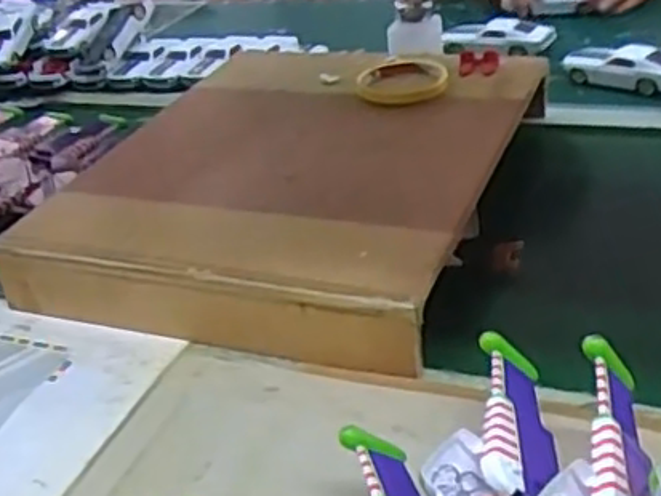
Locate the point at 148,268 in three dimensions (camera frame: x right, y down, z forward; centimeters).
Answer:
(-13.4, 1.5, 66.4)

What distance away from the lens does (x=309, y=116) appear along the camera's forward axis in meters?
0.884

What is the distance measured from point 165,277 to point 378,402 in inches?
7.28

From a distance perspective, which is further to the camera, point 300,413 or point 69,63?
point 69,63

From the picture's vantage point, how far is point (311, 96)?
91.5 cm

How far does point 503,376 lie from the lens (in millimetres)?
517

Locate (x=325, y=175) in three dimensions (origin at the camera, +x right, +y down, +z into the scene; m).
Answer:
(-0.004, -0.062, 0.773)

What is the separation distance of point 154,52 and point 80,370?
65.5cm

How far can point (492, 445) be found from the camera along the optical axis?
458 mm

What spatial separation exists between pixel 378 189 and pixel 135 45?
612 mm

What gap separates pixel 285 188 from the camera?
2.472ft

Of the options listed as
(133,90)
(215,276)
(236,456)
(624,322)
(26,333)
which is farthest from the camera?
(133,90)

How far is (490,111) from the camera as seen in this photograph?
0.831m

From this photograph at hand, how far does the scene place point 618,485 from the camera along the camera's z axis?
1.364 ft

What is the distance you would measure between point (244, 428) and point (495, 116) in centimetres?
39.1

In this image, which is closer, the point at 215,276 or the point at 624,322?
the point at 215,276

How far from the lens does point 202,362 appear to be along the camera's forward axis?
657 mm

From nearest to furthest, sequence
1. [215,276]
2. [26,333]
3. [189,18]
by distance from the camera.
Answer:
[215,276] < [26,333] < [189,18]

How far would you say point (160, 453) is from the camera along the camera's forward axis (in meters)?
0.580

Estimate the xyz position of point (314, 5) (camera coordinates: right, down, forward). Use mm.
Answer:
(-25, -371, 1390)

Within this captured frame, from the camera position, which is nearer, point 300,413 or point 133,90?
point 300,413

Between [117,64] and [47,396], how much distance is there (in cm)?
66.5

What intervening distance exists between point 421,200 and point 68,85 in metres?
0.683
